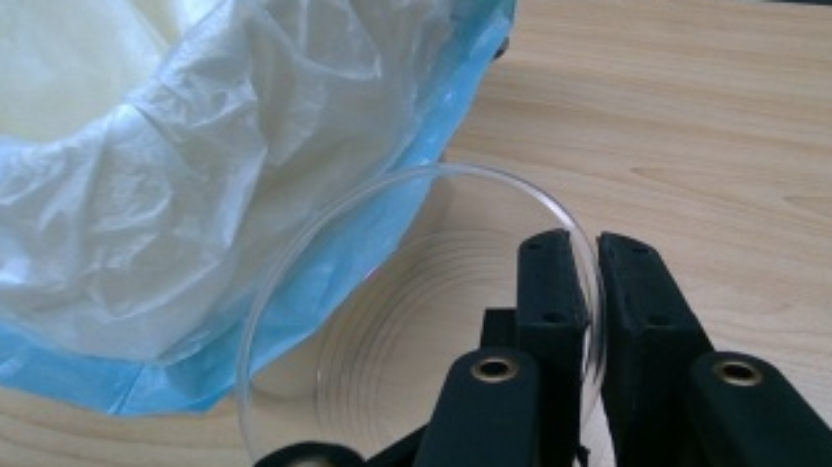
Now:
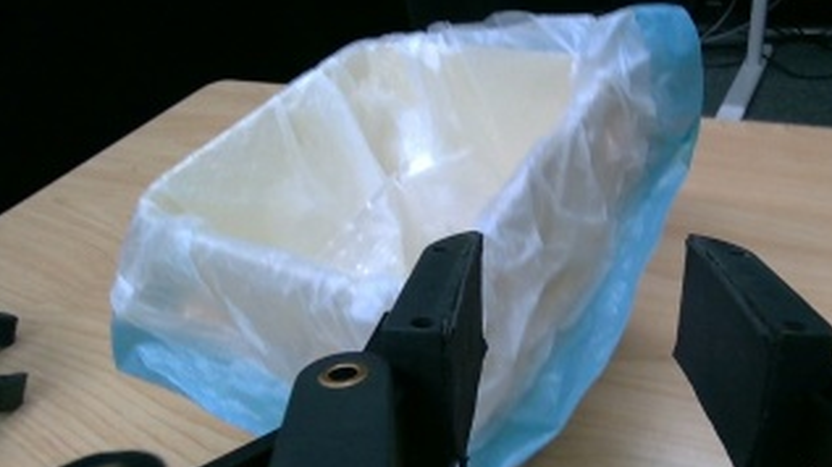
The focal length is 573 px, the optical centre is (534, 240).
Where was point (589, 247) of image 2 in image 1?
[362, 112]
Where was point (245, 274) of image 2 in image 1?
out of view
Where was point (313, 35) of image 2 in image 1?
out of view
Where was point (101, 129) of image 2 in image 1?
out of view
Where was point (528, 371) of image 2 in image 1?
[276, 261]
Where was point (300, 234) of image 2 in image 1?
[39, 113]
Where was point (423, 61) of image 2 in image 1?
out of view
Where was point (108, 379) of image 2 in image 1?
out of view
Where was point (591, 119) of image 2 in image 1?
out of view
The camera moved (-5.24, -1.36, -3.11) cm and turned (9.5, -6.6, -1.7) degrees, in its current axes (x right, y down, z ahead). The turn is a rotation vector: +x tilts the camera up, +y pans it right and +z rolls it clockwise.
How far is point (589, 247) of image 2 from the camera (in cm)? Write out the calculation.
Match in image 1: (362, 112)
Lens distortion: small
Corrected for the turn = (362, 112) rotated by (-9.5, 6.6, 1.7) degrees = (437, 207)
Disparity in x = 437 − 589 = -152 px
Pixels from centre = 437 − 534 = -97 px
Depth = (focal length × move right − pixels from centre × move ahead) ÷ disparity = (573 × (-5.24) − (-97) × (-3.11)) ÷ (-152) = (-3002.52 − 301.67) ÷ (-152) = -3304.19 ÷ (-152) = 21.7 cm
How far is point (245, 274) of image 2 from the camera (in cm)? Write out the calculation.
Match in image 1: out of view, so can't triangulate
Depth by eye ≈ 18.5 cm
